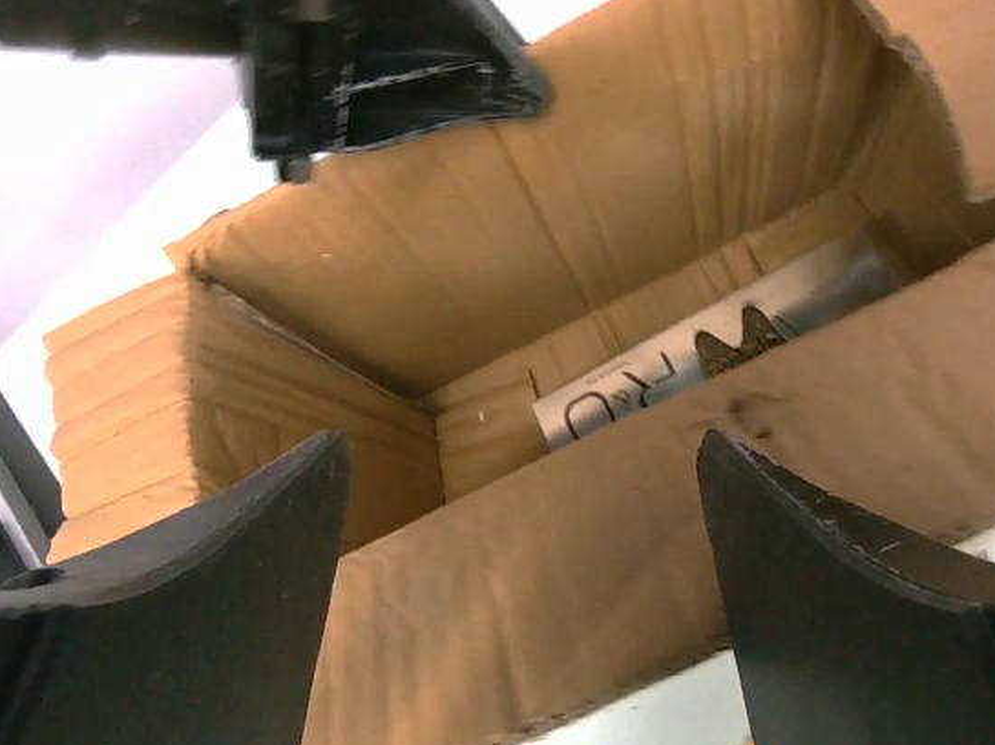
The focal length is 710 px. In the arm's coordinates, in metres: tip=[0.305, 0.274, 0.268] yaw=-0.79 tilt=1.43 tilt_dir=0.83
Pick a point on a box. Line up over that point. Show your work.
Box: pixel (811, 83)
Where the gripper would land: (610, 508)
Error right in the image ≈ 0.087 m
Error up in the image ≈ 0.203 m
Image right, in the arm's axes = (cos(yaw), sin(yaw)) = (cos(-0.79), sin(-0.79)) = (0.704, -0.710)
Image up, in the arm's axes = (-sin(yaw), cos(yaw)) = (0.710, 0.704)
Move = error right · image right + error up · image up = 0.087 · (0.704, -0.710) + 0.203 · (0.710, 0.704) = (0.205, 0.081) m
Goal = tip + move = (0.305, 0.274) + (0.205, 0.081) = (0.510, 0.355) m
Length of the move = √(0.205² + 0.081²) = 0.220 m
Lined up already (within 0.02 m)? 0.220 ≥ 0.02, so no
